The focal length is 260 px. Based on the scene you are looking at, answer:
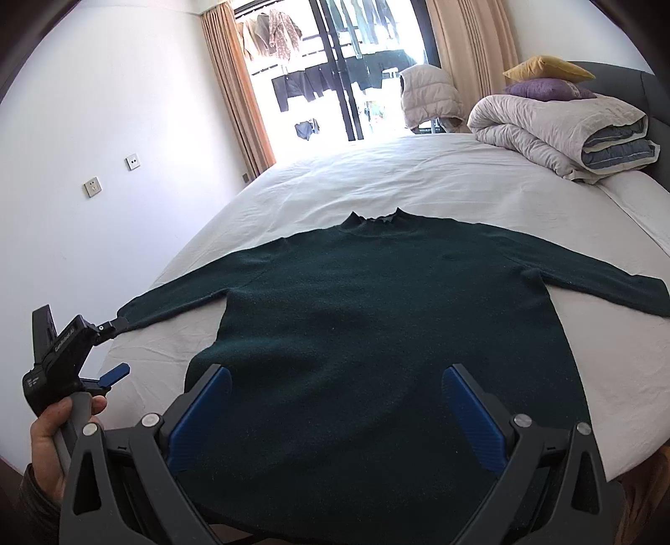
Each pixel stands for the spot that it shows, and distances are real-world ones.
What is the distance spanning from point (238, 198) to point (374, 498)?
0.98 metres

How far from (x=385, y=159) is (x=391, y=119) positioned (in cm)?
292.3

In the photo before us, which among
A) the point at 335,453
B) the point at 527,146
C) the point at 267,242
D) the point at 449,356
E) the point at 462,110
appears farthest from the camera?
the point at 462,110

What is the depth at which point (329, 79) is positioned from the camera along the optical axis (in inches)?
107.27

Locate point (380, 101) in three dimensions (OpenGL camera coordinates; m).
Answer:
(0.643, 2.691, -2.894)

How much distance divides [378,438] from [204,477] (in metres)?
0.18

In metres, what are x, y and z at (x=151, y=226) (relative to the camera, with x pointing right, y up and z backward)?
(-1.120, 0.392, -1.238)

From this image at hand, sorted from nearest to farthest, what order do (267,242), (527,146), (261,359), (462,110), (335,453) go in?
(335,453) < (261,359) < (267,242) < (527,146) < (462,110)

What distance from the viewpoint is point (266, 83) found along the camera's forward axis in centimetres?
279.0

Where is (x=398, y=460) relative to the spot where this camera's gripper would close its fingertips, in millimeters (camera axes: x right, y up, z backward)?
(52, -106, -49)

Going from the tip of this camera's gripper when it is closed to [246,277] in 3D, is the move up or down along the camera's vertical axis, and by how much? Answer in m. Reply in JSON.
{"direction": "up", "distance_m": 0.061}

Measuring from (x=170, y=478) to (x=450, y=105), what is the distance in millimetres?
2385

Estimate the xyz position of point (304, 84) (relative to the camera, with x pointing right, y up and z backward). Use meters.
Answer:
(-0.449, 2.982, -2.823)

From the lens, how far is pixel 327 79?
2740 mm

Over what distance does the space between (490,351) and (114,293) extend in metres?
1.51

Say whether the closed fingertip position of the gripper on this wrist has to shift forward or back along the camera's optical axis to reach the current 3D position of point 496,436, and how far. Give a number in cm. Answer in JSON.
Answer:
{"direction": "back", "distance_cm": 7.0}

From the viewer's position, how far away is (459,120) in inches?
65.73

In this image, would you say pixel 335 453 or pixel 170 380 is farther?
pixel 170 380

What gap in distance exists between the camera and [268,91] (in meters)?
2.87

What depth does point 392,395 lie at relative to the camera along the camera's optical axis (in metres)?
0.23

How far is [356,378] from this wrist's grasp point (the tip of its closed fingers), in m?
0.13

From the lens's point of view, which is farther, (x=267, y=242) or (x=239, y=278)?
(x=267, y=242)

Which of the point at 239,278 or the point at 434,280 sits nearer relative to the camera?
the point at 434,280

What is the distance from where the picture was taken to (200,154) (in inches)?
64.74

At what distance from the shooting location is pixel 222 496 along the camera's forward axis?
17.1 cm

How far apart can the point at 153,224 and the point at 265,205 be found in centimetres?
104.3

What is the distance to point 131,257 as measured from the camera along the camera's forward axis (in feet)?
3.58
